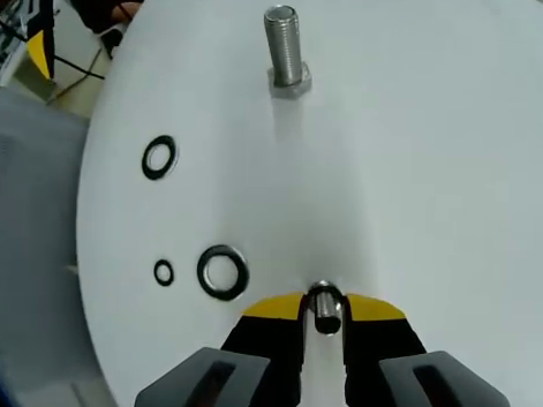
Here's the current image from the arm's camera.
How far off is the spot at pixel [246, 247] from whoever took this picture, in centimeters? Depth: 14.9cm.
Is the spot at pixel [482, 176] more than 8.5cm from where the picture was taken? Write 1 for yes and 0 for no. 1
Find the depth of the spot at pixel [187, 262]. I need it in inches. 6.1in or so.
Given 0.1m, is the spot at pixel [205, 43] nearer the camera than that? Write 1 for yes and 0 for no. 0
